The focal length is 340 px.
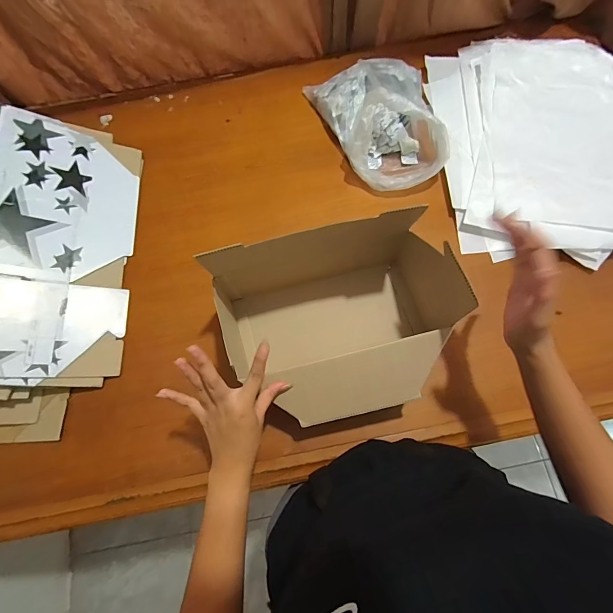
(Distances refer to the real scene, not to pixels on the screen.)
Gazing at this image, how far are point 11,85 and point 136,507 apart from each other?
0.778 meters

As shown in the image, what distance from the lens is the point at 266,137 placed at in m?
0.640

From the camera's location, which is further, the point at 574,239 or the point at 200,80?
the point at 200,80

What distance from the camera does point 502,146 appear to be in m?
0.583

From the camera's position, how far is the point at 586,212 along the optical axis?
0.533 metres

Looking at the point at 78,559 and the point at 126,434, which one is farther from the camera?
the point at 78,559

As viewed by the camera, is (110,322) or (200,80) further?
(200,80)

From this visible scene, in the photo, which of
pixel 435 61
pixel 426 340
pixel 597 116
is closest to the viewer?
pixel 426 340

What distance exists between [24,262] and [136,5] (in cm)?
42.6

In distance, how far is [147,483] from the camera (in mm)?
488

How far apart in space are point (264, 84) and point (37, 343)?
613mm

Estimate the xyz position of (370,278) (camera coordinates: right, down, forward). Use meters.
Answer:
(0.106, -0.046, 0.561)

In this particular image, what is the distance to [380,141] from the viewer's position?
604mm

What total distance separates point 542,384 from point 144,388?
52.1 cm

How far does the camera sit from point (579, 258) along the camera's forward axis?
0.529 m

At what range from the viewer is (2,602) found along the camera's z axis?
2.785ft

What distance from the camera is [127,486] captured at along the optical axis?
0.485m

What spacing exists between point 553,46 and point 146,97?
0.777 m

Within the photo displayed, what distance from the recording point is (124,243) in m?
0.579

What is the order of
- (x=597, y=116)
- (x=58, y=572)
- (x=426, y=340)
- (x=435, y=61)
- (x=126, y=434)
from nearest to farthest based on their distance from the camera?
1. (x=426, y=340)
2. (x=126, y=434)
3. (x=597, y=116)
4. (x=435, y=61)
5. (x=58, y=572)

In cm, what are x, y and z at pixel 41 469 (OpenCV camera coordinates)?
(-38.6, 23.7, 49.2)

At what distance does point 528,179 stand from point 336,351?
0.425 meters

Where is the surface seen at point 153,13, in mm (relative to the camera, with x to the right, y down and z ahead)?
(-243, -464, 536)
